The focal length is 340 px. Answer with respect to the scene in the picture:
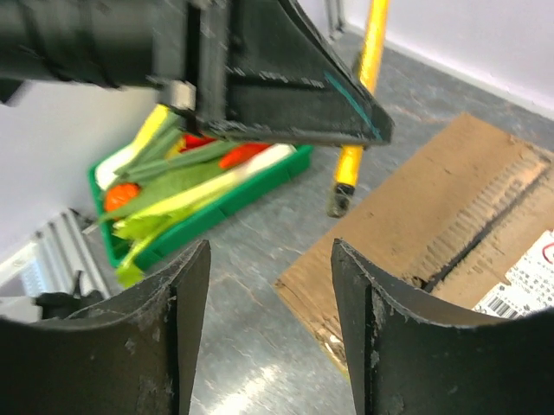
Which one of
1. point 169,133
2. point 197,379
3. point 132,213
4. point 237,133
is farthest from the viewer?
point 169,133

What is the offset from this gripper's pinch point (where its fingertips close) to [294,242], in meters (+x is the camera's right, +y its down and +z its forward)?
(0.032, 0.035, 0.372)

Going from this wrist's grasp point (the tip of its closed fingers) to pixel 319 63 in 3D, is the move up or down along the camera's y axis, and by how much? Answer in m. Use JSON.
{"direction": "up", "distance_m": 0.081}

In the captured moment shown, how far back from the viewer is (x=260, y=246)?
0.533 meters

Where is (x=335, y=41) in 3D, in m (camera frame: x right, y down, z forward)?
(0.134, -0.371, 0.750)

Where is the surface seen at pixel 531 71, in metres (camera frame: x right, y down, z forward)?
(0.403, -0.215, 0.526)

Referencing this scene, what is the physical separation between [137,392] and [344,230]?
0.256 metres

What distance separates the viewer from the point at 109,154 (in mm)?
666

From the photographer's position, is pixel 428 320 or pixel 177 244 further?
pixel 177 244

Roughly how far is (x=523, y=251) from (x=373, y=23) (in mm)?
216

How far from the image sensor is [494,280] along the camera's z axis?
25.5cm

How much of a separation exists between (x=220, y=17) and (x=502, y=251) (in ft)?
0.869

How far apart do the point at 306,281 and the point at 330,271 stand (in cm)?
2.2

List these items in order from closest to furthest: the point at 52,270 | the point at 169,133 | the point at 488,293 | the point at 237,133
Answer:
the point at 237,133
the point at 488,293
the point at 169,133
the point at 52,270

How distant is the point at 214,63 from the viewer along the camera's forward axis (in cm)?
13.0

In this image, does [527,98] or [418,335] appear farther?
[527,98]

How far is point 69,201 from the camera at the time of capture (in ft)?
2.220

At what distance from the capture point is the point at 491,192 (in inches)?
11.38

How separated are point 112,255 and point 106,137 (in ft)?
0.828

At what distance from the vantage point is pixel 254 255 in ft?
1.729

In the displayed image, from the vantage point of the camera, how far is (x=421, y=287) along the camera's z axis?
271mm

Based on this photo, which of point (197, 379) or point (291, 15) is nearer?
point (291, 15)

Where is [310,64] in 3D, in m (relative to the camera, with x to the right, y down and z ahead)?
(0.015, -0.062, 0.146)

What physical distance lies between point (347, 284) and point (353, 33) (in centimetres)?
77.1

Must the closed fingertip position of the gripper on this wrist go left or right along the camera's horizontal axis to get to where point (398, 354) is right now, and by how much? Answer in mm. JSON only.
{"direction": "right", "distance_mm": 29}

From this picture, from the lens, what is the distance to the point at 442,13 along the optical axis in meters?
0.581

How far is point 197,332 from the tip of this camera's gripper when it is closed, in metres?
0.046
